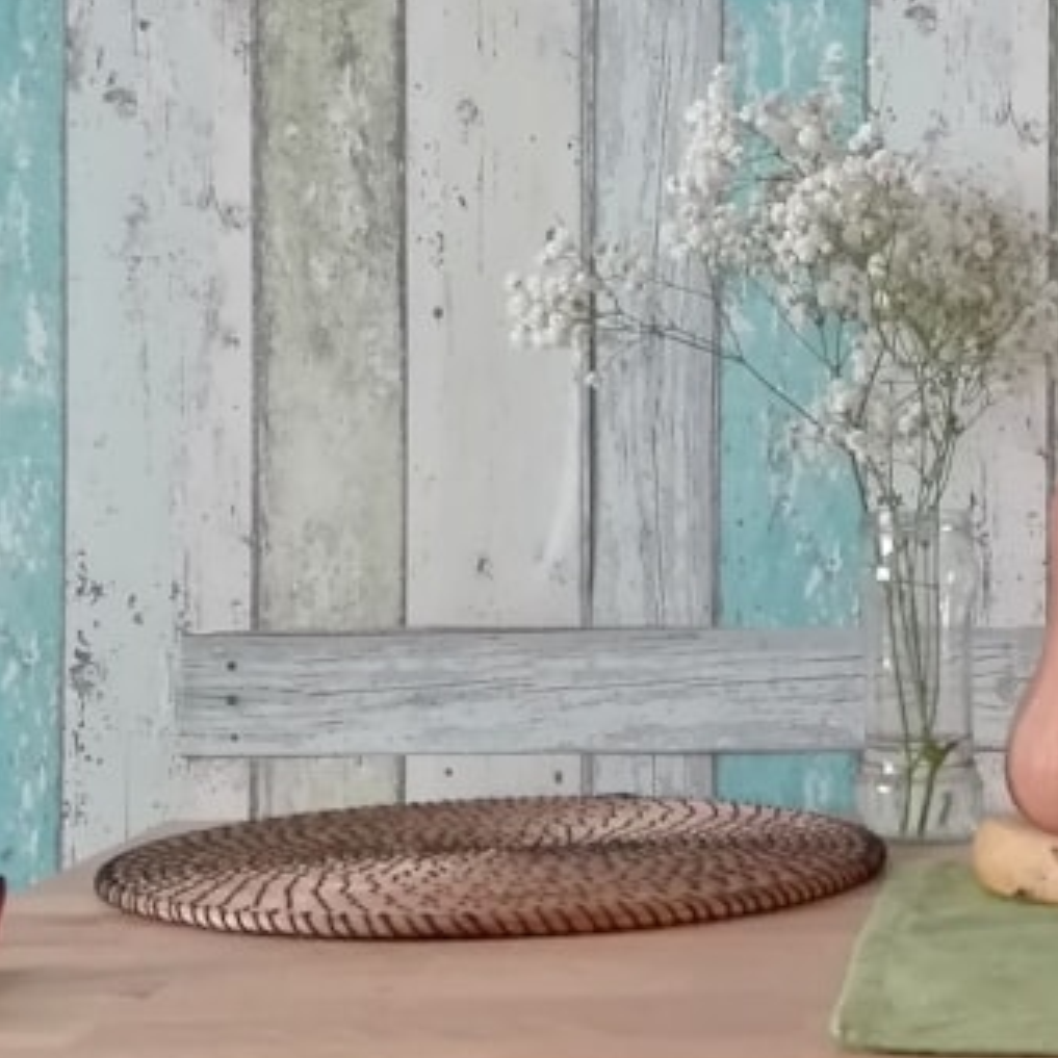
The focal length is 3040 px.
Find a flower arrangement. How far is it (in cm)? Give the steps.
Location: (853, 310)
Opposite edges: (710, 79), (959, 747)
Size in pixels = √((959 - 710)² + (747 - 79)²) = 713 px
True size ≈ 36.8 cm
Depth = focal length · true size / size in pixels = 3040 · 36.8 / 713 = 156.9 cm
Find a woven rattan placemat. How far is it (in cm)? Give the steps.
Location: (491, 869)
Opposite edges: (98, 881), (884, 856)
Size in pixels = √((884 - 98)² + (881 - 856)²) = 786 px
True size ≈ 35.4 cm
Depth = focal length · true size / size in pixels = 3040 · 35.4 / 786 = 136.9 cm
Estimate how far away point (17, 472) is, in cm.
169.1
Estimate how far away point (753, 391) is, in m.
1.687
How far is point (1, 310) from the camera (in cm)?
169.3
